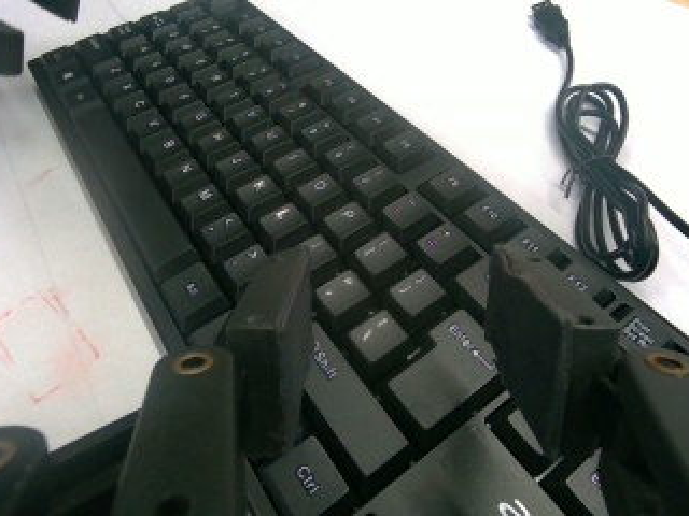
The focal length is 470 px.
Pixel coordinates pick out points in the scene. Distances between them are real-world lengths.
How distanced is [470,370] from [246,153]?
123mm

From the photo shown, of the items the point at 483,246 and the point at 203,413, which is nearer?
the point at 203,413

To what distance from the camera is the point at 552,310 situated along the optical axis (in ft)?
0.24

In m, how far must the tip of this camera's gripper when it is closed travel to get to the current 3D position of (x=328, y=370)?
0.04

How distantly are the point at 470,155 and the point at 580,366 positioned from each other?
0.529 ft

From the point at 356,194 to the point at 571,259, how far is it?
0.257 ft

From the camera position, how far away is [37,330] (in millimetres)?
172

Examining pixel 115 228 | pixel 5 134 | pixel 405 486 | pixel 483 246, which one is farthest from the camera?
pixel 5 134

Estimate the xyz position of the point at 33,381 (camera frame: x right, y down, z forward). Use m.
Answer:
(-0.105, 0.042, 0.160)

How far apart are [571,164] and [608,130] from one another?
0.03 meters

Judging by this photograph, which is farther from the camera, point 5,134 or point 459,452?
point 5,134

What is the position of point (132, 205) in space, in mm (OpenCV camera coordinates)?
(-82, -20, 182)

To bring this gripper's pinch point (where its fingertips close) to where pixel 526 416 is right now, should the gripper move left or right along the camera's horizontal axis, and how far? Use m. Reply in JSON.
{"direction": "right", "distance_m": 0.021}

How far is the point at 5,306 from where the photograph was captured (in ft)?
0.59

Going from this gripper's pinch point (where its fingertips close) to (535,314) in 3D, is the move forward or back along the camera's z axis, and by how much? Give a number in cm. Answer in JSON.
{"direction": "back", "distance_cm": 3.3}

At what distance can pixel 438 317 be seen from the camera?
144 mm

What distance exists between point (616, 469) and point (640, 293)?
0.12m

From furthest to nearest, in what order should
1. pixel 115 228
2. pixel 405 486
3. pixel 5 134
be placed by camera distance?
pixel 5 134, pixel 115 228, pixel 405 486

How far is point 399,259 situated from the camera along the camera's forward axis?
15.3 centimetres

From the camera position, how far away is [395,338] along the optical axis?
13.7 centimetres

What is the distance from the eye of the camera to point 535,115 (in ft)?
0.77

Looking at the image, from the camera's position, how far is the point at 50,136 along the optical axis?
0.24 meters

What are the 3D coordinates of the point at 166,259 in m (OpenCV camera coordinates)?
(-0.061, 0.000, 0.164)

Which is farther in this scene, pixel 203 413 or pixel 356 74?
pixel 356 74

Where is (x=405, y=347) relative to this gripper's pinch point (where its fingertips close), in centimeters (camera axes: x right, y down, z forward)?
(0.6, 2.0, 2.5)

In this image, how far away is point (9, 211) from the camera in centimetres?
21.0

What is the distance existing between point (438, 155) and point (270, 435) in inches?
5.51
